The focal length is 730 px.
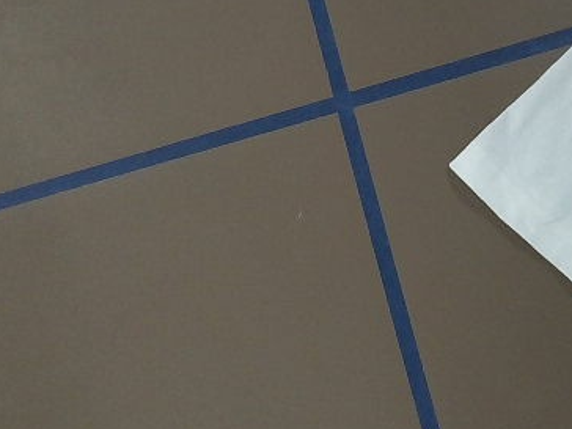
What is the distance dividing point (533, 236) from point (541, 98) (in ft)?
0.26

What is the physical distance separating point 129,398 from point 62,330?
2.33 inches

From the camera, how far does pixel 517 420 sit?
402mm

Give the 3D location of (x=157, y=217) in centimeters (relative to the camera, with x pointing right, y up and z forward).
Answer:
(-7.7, -0.2, 45.8)

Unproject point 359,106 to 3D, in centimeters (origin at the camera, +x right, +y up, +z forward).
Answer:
(4.4, 6.5, 43.4)

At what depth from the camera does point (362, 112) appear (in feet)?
1.42

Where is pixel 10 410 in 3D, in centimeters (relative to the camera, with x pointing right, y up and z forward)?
(-16.6, -11.9, 47.2)

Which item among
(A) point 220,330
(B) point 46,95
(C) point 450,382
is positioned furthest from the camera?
(B) point 46,95

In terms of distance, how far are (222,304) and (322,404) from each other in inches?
3.29

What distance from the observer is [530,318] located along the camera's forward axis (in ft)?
1.32

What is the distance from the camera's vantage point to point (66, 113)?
0.48m

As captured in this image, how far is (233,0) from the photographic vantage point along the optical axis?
0.46 m

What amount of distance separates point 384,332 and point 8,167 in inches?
10.15

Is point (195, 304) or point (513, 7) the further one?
point (195, 304)

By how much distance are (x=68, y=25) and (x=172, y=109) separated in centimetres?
9.0

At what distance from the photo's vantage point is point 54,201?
0.47 m

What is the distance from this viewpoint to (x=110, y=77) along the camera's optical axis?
0.47 metres

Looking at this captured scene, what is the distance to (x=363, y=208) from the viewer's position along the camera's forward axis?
0.43 m

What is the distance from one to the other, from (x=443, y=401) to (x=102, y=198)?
23.9 cm

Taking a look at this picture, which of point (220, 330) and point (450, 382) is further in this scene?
point (220, 330)

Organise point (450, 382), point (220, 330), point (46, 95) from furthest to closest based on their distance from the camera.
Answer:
point (46, 95) → point (220, 330) → point (450, 382)

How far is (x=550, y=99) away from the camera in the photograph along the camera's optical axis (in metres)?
0.41

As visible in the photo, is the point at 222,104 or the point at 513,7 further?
the point at 222,104
